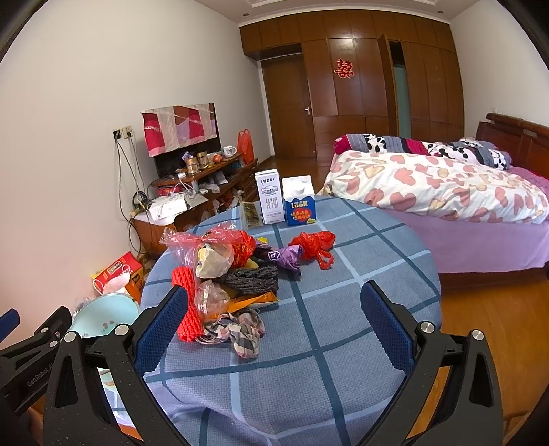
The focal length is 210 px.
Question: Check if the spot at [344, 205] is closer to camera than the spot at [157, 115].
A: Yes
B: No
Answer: A

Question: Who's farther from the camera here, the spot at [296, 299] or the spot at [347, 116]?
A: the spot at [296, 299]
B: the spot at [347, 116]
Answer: B

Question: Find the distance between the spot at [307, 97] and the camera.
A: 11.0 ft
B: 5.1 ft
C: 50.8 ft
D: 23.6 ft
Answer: A

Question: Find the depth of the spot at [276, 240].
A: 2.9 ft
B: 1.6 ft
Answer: B

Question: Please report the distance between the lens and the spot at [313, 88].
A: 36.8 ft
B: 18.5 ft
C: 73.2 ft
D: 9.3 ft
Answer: D

